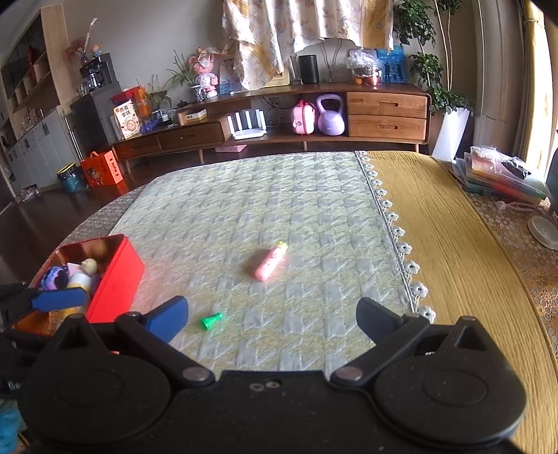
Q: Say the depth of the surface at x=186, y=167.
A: 1906 mm
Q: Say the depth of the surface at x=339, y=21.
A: 1142 mm
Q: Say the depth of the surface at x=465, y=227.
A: 324 mm
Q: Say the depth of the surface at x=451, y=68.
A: 1071 mm
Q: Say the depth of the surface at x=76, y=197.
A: 2101 mm
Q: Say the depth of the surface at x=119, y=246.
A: 314 mm
